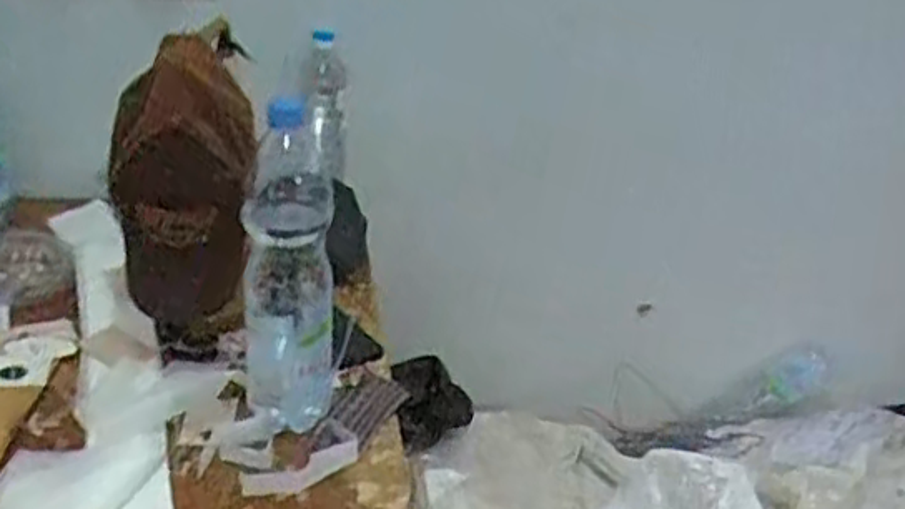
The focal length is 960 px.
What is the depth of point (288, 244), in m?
0.893
